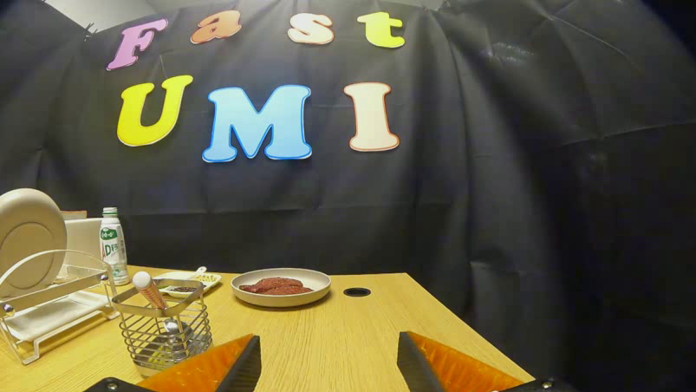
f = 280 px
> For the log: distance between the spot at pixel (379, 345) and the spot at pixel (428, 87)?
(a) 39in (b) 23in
(a)
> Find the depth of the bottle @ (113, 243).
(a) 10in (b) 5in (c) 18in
(c)
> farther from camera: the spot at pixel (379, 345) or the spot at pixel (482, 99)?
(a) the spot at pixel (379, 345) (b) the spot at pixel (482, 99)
(b)
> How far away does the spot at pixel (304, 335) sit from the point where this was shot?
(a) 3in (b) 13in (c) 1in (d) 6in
(b)
